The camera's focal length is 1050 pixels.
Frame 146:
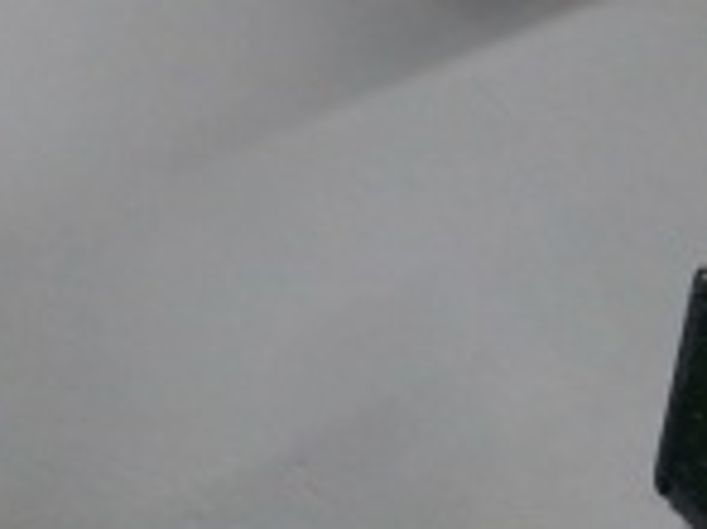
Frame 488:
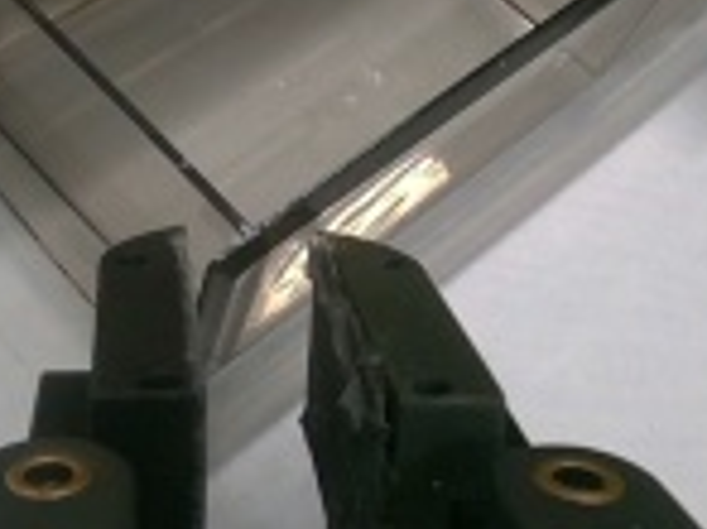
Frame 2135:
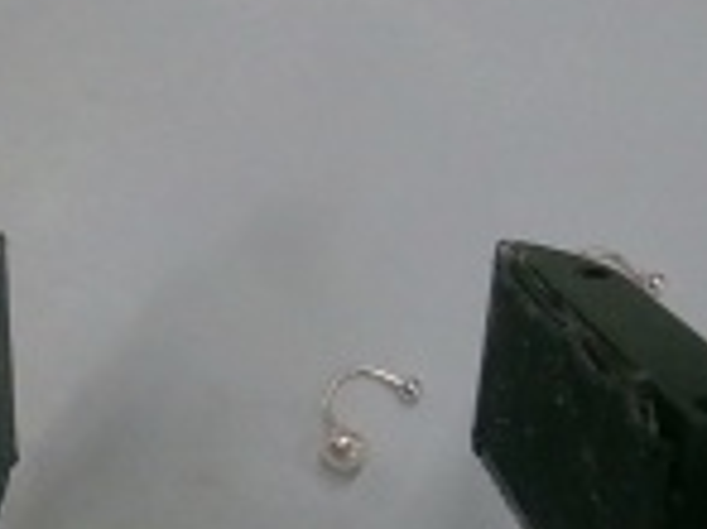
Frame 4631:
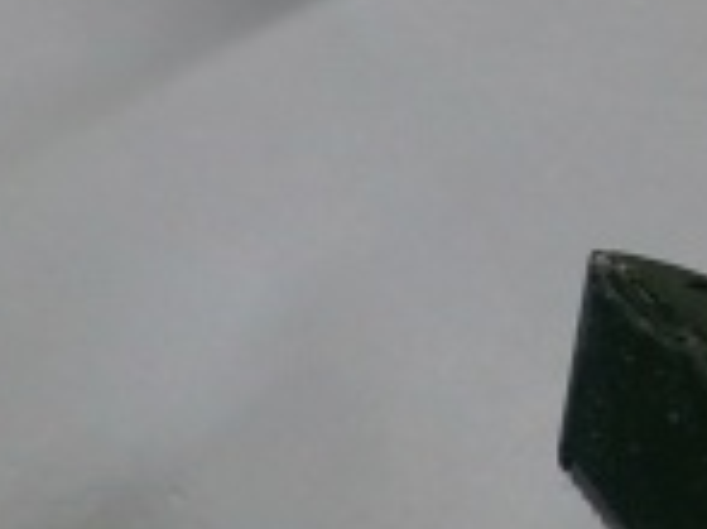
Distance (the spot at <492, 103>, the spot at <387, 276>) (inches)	1.8
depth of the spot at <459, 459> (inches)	6.1
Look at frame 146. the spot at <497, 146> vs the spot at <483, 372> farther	spot at <497, 146>
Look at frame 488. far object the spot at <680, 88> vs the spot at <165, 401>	spot at <680, 88>
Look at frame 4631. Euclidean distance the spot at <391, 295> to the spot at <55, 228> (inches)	2.1
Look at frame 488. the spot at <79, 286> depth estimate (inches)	4.8
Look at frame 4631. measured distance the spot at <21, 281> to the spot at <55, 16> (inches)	2.3
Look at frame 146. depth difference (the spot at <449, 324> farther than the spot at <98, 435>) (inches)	1.1
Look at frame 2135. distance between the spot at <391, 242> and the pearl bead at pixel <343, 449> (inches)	1.2
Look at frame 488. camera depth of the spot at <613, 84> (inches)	6.4
